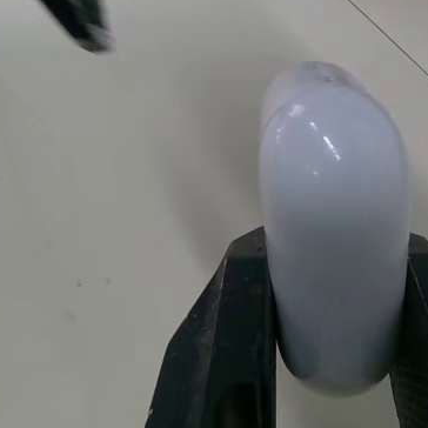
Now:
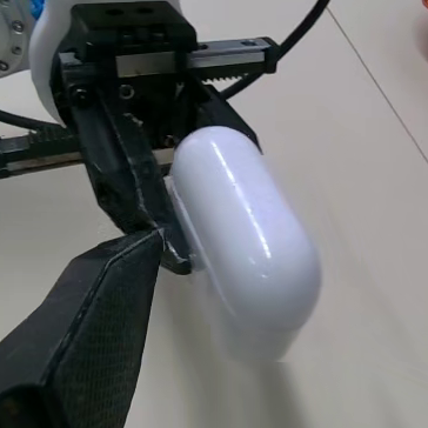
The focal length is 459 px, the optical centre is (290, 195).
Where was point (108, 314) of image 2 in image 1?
on the gripper
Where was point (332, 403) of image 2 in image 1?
hidden
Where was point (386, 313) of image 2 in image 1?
hidden
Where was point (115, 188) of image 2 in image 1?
on the gripper
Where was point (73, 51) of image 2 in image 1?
out of view
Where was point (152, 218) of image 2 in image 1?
on the gripper
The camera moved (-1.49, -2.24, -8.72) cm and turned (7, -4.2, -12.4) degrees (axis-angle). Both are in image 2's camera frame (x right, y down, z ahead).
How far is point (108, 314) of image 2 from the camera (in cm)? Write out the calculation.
Same point in image 1: it moves with the camera, so can't triangulate
Depth ≈ 7.2 cm
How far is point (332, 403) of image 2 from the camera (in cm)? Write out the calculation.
Same point in image 1: hidden, so can't triangulate
Depth ≈ 24.0 cm
